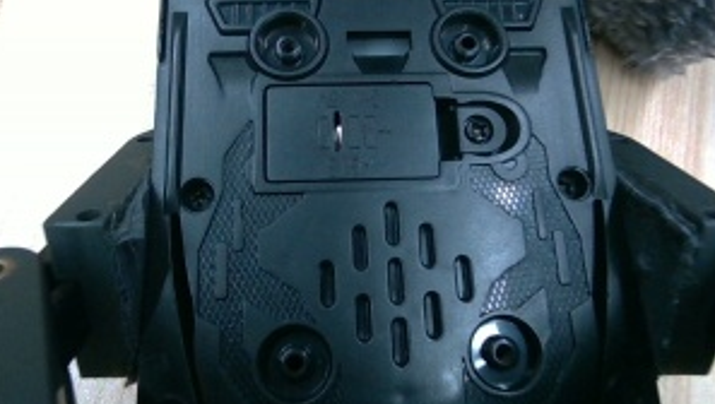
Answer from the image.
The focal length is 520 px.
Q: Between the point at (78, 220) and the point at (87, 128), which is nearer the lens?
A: The point at (78, 220).
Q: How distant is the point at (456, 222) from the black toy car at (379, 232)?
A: 1 cm.
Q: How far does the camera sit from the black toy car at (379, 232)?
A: 7 cm.
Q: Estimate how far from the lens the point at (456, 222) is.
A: 7 cm.
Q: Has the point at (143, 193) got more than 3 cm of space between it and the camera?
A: Yes.
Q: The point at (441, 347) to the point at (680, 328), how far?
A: 3 cm.
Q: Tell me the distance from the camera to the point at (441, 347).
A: 7 cm.
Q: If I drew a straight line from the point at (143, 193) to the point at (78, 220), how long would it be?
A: 1 cm.
